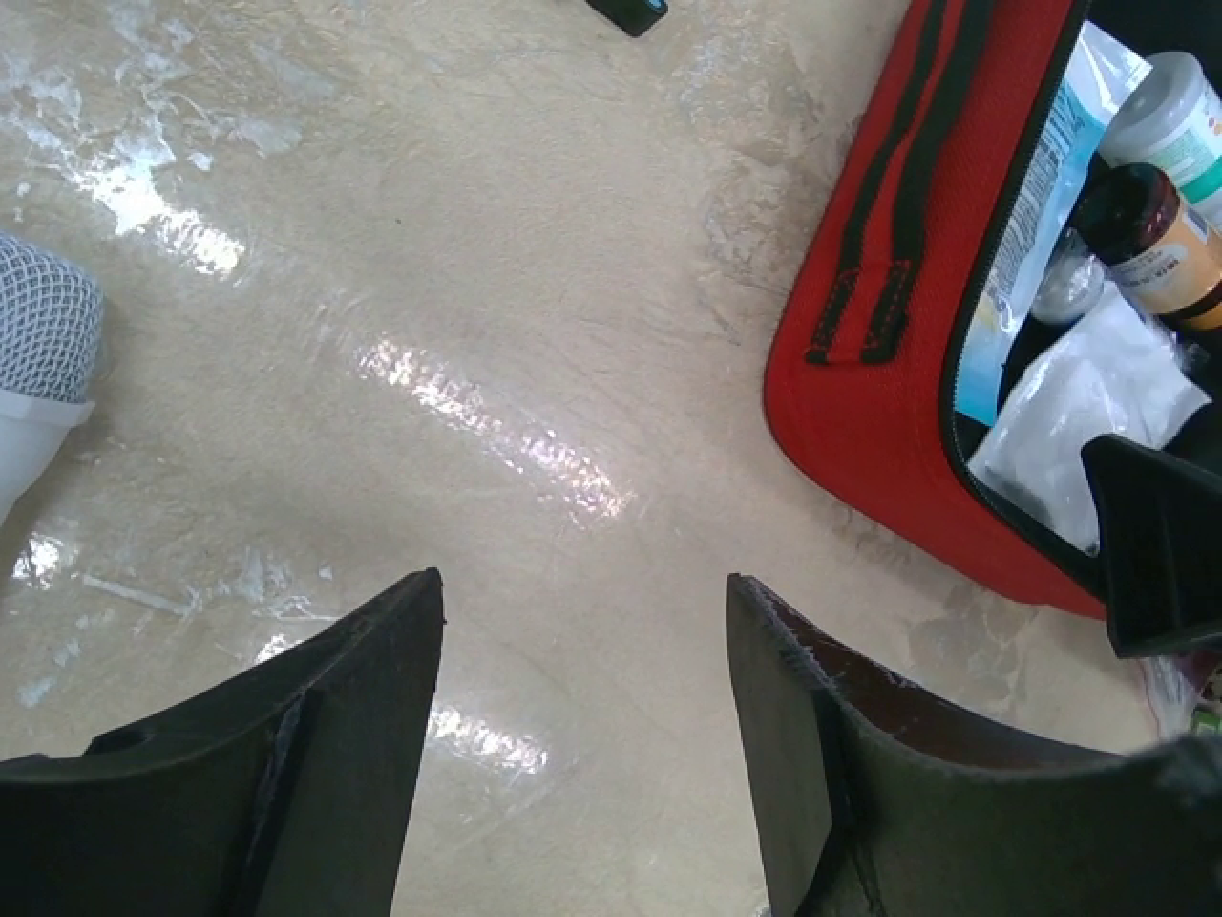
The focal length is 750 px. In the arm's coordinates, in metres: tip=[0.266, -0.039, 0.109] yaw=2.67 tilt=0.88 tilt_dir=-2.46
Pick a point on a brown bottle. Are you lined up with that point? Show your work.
Brown bottle: pixel (1159, 249)
Where the gripper would land if lowered straight down: (456, 523)
Gap right in the image ~ 0.291 m
Gap up in the image ~ 0.108 m
Image right, in the arm's axes = (cos(yaw), sin(yaw)) = (cos(2.67), sin(2.67)) = (-0.891, 0.454)
Image up, in the arm's axes = (-sin(yaw), cos(yaw)) = (-0.454, -0.891)
Move = gap right * image right + gap up * image up = 0.291 * (-0.891, 0.454) + 0.108 * (-0.454, -0.891) = (-0.308, 0.036) m
Target = tip + move = (0.266, -0.039) + (-0.308, 0.036) = (-0.042, -0.003) m
Distance to move = sqrt((-0.308)**2 + 0.036**2) = 0.310 m
Lined up (within 0.02 m)? 0.310 >= 0.02, so no
